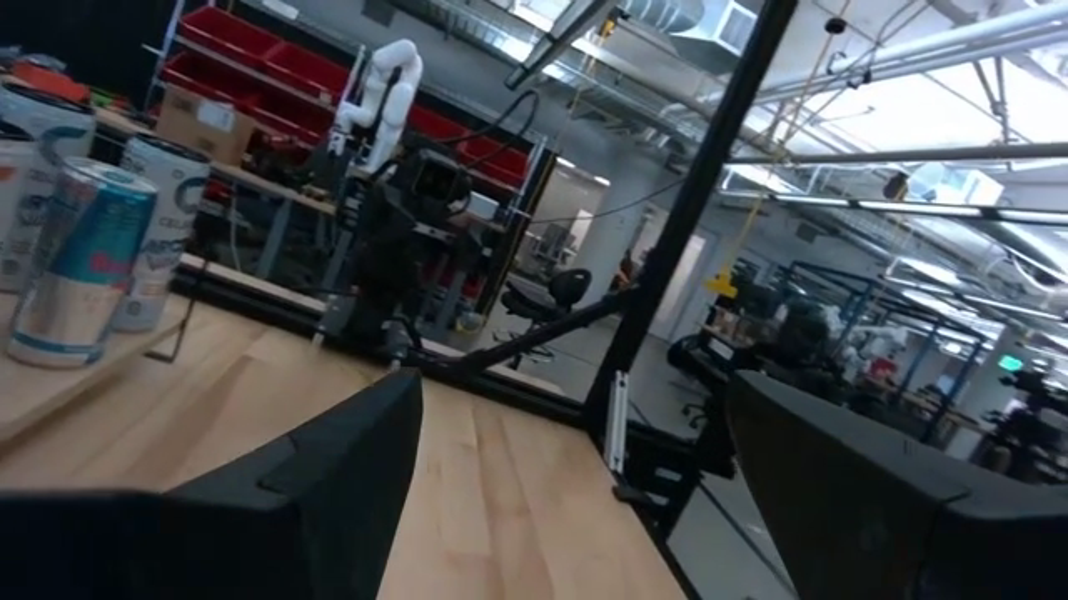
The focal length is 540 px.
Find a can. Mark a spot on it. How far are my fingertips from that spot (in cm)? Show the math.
Where the fingertips would meet: at (587, 399), depth ≈ 11.0 cm
Can: at (102, 202), depth ≈ 33.6 cm
Forward = object depth − fingertip depth = 33.6 − 11.0 = 22.6 cm
Right of the fingertips ≈ -28.3 cm
Down from the fingertips ≈ -8.3 cm
Straight-line distance = √(forward² + right² + down²) = √(22.6² + (-28.3)² + (-8.3)²) = 37.2 cm
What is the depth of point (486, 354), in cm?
78.6
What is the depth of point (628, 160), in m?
5.019
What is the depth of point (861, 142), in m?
4.651
